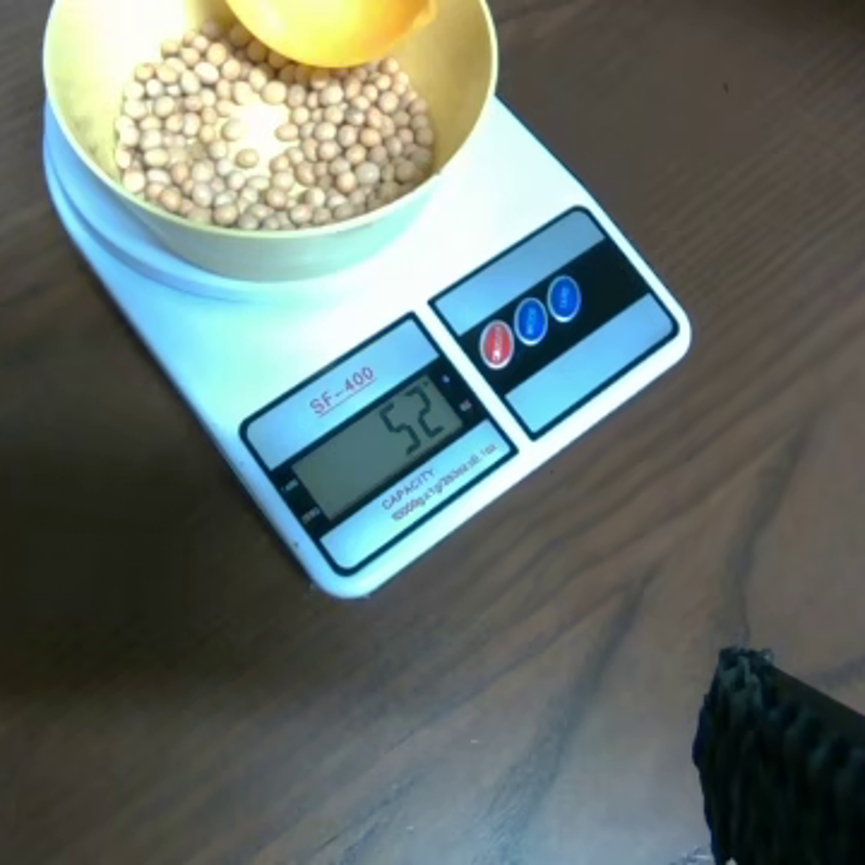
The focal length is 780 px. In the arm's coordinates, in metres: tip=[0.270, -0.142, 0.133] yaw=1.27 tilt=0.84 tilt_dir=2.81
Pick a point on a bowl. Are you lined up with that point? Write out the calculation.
Bowl: at (227, 253)
Going straight down, the gripper lands at: (317, 731)
Gap right in the image ≈ -0.028 m
Gap up in the image ≈ 0.121 m
Image right, in the arm's axes = (cos(yaw), sin(yaw)) = (cos(1.27), sin(1.27)) = (0.296, 0.955)
Image up, in the arm's axes = (-sin(yaw), cos(yaw)) = (-0.955, 0.296)
Move = gap right × image right + gap up × image up = -0.028 × (0.296, 0.955) + 0.121 × (-0.955, 0.296) = (-0.124, 0.009) m
New position = tip + move = (0.270, -0.142) + (-0.124, 0.009) = (0.146, -0.133) m
Length of the move = √((-0.124)² + 0.009²) = 0.124 m
Lined up (within 0.02 m)? 0.124 ≥ 0.02, so no
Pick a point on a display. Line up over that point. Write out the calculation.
Display: at (409, 424)
Going straight down, the gripper lands at: (317, 731)
Gap right in the image ≈ 0.026 m
Gap up in the image ≈ 0.088 m
Image right, in the arm's axes = (cos(yaw), sin(yaw)) = (cos(1.27), sin(1.27)) = (0.296, 0.955)
Image up, in the arm's axes = (-sin(yaw), cos(yaw)) = (-0.955, 0.296)
Move = gap right × image right + gap up × image up = 0.026 × (0.296, 0.955) + 0.088 × (-0.955, 0.296) = (-0.076, 0.051) m
New position = tip + move = (0.270, -0.142) + (-0.076, 0.051) = (0.194, -0.091) m
Length of the move = √((-0.076)² + 0.051²) = 0.092 m
Lined up before moving (within 0.02 m)? 0.092 ≥ 0.02, so no
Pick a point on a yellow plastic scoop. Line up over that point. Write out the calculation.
Yellow plastic scoop: at (339, 44)
Going straight down, the gripper lands at: (317, 731)
Gap right in the image ≈ 0.002 m
Gap up in the image ≈ 0.191 m
Image right, in the arm's axes = (cos(yaw), sin(yaw)) = (cos(1.27), sin(1.27)) = (0.296, 0.955)
Image up, in the arm's axes = (-sin(yaw), cos(yaw)) = (-0.955, 0.296)
Move = gap right × image right + gap up × image up = 0.002 × (0.296, 0.955) + 0.191 × (-0.955, 0.296) = (-0.182, 0.058) m
New position = tip + move = (0.270, -0.142) + (-0.182, 0.058) = (0.088, -0.084) m
Length of the move = √((-0.182)² + 0.058²) = 0.191 m
Lined up before moving (within 0.02 m)? 0.191 ≥ 0.02, so no
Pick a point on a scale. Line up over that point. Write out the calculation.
Scale: at (388, 383)
Going straight down, the gripper lands at: (317, 731)
Gap right in the image ≈ 0.019 m
Gap up in the image ≈ 0.100 m
Image right, in the arm's axes = (cos(yaw), sin(yaw)) = (cos(1.27), sin(1.27)) = (0.296, 0.955)
Image up, in the arm's axes = (-sin(yaw), cos(yaw)) = (-0.955, 0.296)
Move = gap right × image right + gap up × image up = 0.019 × (0.296, 0.955) + 0.100 × (-0.955, 0.296) = (-0.090, 0.048) m
New position = tip + move = (0.270, -0.142) + (-0.090, 0.048) = (0.180, -0.094) m
Length of the move = √((-0.090)² + 0.048²) = 0.102 m
Lined up before moving (within 0.02 m)? 0.102 ≥ 0.02, so no
